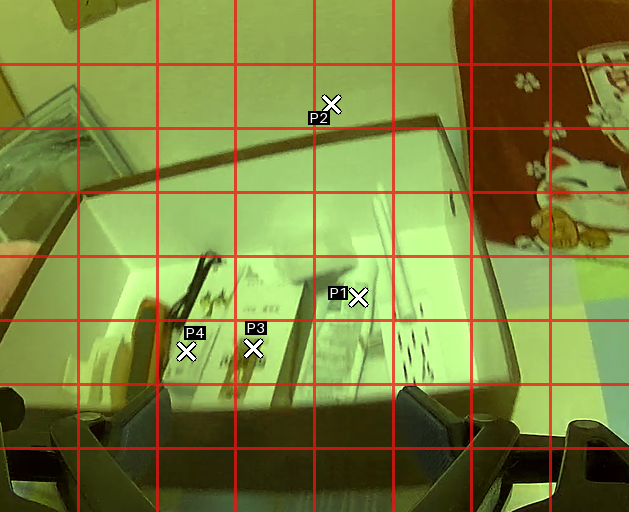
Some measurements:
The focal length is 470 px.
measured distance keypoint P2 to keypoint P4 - 35.1cm
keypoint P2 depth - 56.2cm
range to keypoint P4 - 35.7cm
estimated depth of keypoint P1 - 36.6cm
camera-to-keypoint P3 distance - 33.2cm
